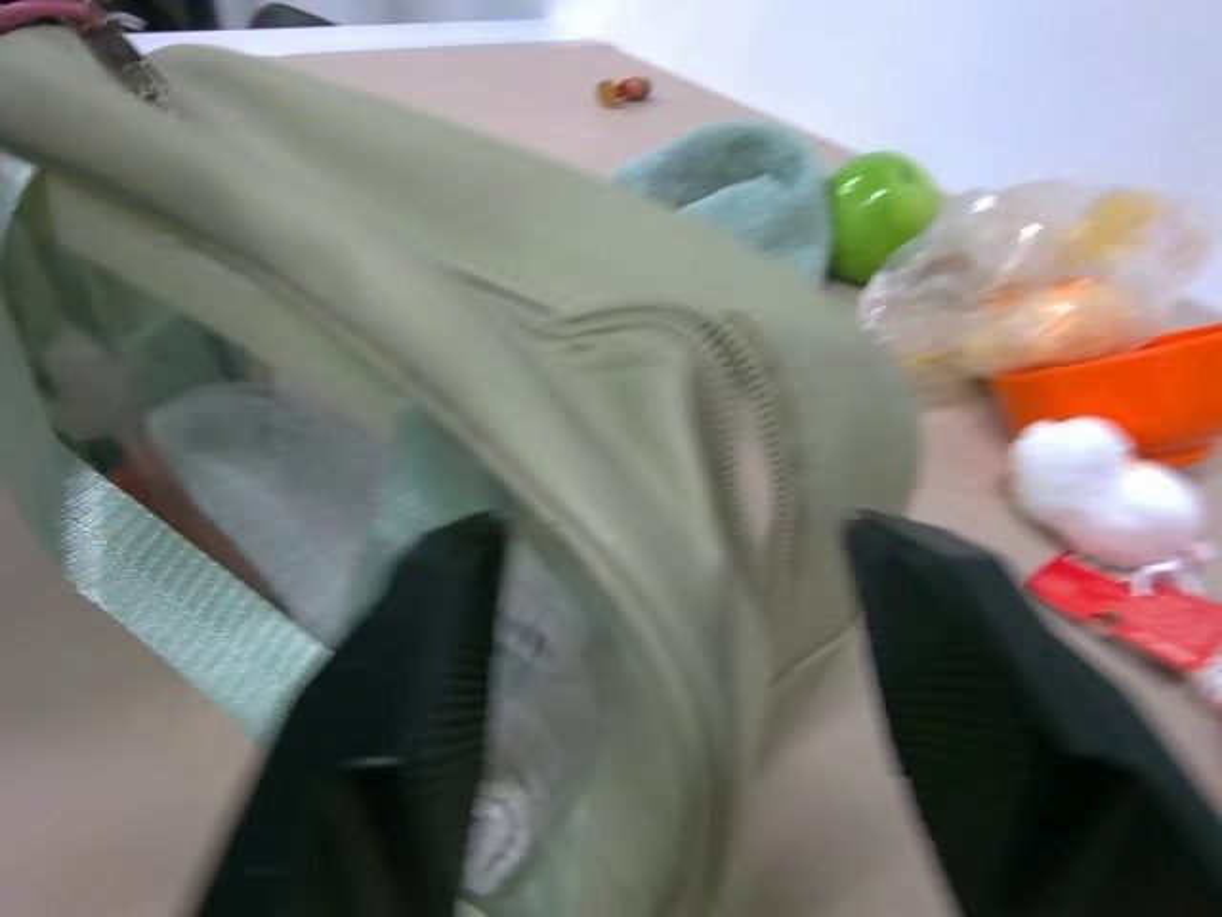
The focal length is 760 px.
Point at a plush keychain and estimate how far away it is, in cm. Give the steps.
Location: (1117, 507)
Opposite edges: (1081, 552), (1147, 463)
Apparent size = √((1147 − 1081)² + (552 − 463)²) = 111 px
Real size ≈ 4.2 cm
Depth = focal length × real size / apparent size = 760 × 4.2 / 111 = 28.8 cm
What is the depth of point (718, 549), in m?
0.098
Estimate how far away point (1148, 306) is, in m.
0.338
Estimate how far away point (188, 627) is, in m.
0.156
